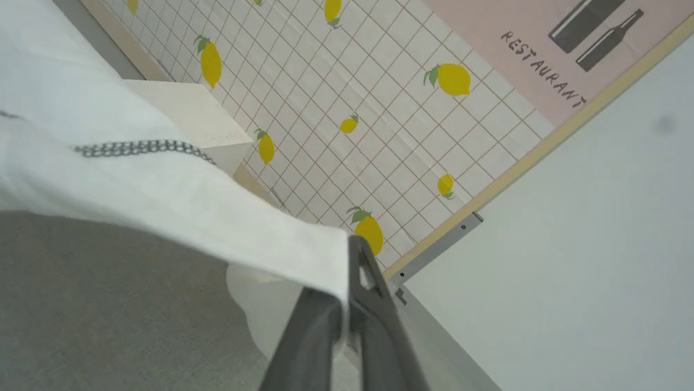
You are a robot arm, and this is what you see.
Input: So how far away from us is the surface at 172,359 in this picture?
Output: 20.3 cm
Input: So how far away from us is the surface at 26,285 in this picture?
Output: 17.8 cm
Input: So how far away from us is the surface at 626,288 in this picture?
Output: 73.9 cm
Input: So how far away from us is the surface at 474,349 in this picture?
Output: 91.8 cm
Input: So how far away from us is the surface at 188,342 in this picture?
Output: 21.7 cm
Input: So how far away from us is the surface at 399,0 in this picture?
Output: 64.8 cm
